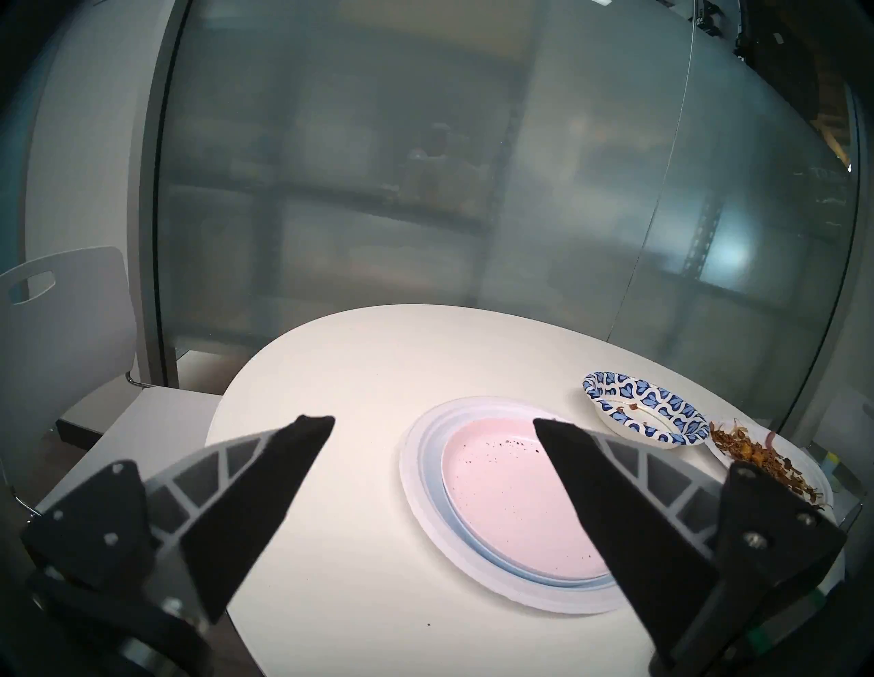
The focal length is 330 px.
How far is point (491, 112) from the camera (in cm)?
76.3
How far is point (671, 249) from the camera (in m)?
0.943
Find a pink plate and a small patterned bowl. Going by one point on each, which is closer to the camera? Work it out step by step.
Pink plate: at (502, 483), depth ~ 29.8 cm
Small patterned bowl: at (663, 417), depth ~ 47.6 cm
Comparison: 29.8 < 47.6
Closer to the camera: pink plate
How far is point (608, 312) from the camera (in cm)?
100.7
